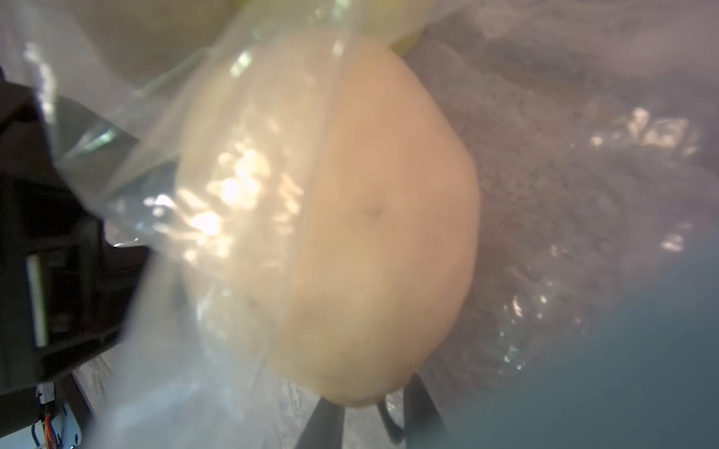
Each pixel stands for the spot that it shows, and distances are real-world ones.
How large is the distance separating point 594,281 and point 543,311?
16 mm

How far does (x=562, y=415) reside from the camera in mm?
83

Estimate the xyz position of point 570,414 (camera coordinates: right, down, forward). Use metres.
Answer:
(0.063, 0.053, 0.082)

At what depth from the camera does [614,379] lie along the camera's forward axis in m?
0.076

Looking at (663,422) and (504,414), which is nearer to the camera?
(663,422)

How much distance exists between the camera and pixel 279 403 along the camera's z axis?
5.79 inches

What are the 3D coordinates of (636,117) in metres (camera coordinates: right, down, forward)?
(0.073, -0.026, 0.072)

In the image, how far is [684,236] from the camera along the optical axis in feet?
0.223

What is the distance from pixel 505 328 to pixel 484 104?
2.68 inches

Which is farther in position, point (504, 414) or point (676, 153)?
point (504, 414)

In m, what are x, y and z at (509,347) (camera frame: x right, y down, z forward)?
(0.049, 0.037, 0.090)

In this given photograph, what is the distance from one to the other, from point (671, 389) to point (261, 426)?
17.0 cm

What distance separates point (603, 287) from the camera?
7.7 cm

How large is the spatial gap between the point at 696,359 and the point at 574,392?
2.9 cm

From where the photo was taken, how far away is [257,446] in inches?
6.20

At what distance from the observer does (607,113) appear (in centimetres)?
7.5

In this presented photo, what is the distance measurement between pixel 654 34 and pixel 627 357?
0.080 meters

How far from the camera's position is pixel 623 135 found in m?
0.074

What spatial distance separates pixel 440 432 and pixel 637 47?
105 mm

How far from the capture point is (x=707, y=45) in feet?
0.213
